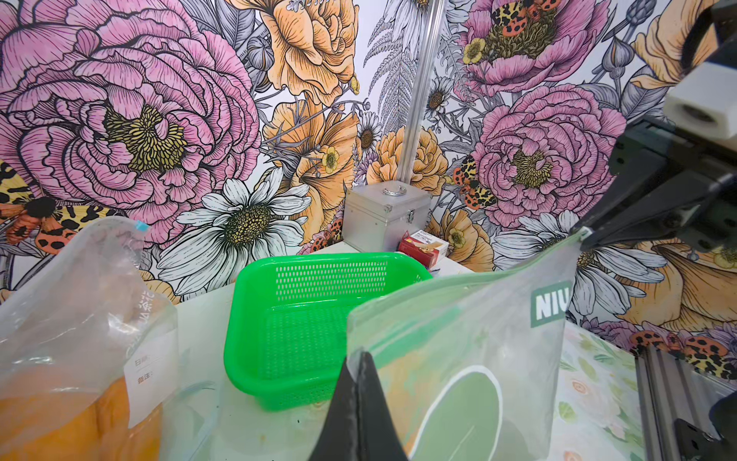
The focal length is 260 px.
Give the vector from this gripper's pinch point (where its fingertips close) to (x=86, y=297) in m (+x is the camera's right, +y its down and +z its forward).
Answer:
(-0.221, 0.005, 0.112)

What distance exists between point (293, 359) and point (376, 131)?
2.010ft

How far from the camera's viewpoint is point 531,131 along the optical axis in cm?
67.7

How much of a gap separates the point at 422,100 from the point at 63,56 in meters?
0.800

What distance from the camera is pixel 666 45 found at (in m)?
0.501

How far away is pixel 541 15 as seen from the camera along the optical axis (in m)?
0.614

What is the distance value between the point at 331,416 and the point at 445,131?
0.875 meters

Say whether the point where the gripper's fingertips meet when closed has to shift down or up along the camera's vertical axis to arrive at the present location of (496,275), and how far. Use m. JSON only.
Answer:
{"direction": "up", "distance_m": 0.022}

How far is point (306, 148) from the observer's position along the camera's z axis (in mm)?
617

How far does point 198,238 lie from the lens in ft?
1.642

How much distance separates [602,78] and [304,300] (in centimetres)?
79.6

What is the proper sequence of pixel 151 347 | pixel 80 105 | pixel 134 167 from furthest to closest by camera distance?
pixel 134 167
pixel 80 105
pixel 151 347

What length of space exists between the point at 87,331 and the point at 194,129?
33.6 cm

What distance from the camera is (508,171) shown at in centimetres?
73.2

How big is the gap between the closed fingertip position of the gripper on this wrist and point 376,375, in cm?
1.6

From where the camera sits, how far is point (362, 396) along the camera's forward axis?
73 millimetres

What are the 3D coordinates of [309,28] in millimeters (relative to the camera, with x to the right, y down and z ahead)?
(-105, -369, 523)

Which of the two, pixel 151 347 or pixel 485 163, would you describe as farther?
pixel 485 163

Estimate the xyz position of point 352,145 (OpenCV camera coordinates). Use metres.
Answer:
(-0.023, -0.205, 0.731)

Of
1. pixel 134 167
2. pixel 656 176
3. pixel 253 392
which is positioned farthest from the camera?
pixel 134 167

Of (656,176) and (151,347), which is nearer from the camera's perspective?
(656,176)

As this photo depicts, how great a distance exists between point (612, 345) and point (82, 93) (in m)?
1.050

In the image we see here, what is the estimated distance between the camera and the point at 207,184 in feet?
1.574

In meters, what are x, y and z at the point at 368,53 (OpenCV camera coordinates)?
(0.020, -0.404, 0.661)

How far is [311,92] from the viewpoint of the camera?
0.576m

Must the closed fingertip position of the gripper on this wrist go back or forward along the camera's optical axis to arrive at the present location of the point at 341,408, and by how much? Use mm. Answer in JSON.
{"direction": "back", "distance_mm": 26}

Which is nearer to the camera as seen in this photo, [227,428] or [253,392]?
[253,392]
